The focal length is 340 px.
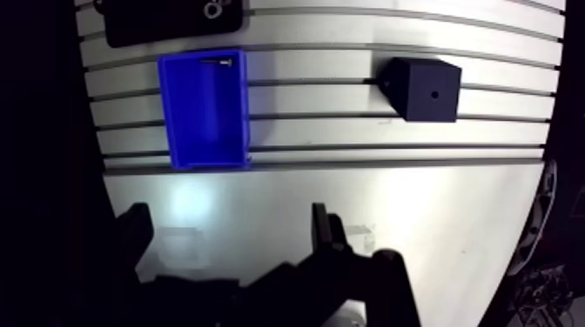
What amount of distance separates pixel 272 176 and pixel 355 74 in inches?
7.64

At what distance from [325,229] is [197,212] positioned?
43.2cm

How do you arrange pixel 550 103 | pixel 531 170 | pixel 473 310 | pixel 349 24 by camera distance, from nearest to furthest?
1. pixel 349 24
2. pixel 550 103
3. pixel 531 170
4. pixel 473 310

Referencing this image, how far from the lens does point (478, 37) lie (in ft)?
1.349

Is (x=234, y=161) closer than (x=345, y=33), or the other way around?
(x=345, y=33)

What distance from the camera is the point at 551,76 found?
429 millimetres

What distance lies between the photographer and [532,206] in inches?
21.45

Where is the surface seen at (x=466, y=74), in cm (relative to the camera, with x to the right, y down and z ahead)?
(26.8, -14.9, 43.9)

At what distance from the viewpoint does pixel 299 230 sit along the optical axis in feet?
1.809

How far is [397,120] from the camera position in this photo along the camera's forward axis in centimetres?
47.5

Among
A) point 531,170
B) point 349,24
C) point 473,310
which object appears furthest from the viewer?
point 473,310

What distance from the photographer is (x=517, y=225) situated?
55.4 centimetres

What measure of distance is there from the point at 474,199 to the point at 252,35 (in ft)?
1.508

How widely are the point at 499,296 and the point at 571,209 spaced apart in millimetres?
860

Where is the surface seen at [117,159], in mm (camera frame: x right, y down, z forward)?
(-284, -22, 503)

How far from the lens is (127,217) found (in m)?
0.146

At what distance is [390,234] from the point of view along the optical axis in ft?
1.839

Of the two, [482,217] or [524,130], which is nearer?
[524,130]

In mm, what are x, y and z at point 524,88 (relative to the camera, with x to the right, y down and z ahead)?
(398, -143, 448)

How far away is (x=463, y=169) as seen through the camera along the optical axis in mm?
502

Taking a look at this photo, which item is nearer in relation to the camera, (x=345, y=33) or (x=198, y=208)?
(x=345, y=33)

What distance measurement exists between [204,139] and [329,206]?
222 millimetres

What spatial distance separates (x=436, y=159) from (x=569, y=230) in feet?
7.778
